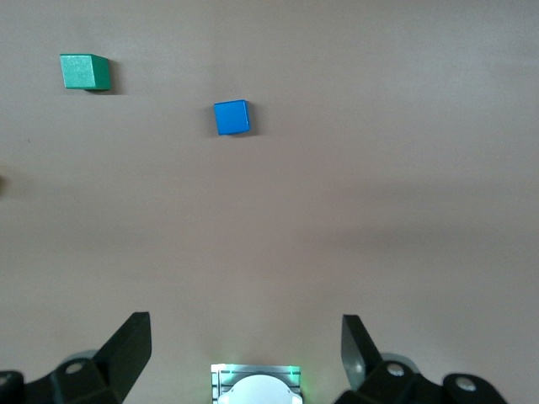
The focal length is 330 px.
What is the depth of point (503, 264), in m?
0.64
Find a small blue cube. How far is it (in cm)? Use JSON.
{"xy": [231, 113], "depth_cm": 51.4}
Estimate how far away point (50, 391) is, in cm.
9.8
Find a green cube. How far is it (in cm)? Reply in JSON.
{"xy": [85, 71], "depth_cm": 49.2}
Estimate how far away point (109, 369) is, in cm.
11.4
